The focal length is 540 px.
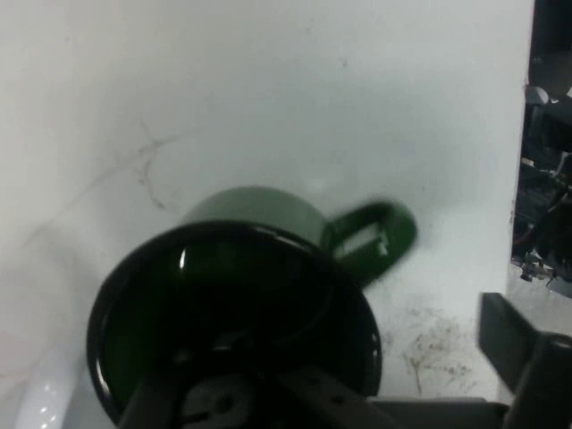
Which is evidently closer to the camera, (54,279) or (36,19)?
(36,19)

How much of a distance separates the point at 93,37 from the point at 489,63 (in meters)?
0.166

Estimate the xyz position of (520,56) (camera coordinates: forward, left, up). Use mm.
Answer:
(225, -96, 65)

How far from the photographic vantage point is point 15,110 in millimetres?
239

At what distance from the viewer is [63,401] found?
8.07 inches

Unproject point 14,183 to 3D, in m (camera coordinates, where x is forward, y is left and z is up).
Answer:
(0.248, 0.124, 0.014)

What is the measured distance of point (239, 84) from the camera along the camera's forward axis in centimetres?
23.3

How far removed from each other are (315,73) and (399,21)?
40 mm

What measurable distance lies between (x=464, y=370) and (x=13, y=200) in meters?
0.228

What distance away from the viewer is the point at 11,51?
0.232 meters

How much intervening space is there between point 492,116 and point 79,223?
0.191 m

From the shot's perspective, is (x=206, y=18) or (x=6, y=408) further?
(x=6, y=408)

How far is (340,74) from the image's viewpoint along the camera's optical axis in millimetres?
230

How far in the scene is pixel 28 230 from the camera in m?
0.255

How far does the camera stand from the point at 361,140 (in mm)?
237

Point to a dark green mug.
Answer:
(260, 220)

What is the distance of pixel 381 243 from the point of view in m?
0.237
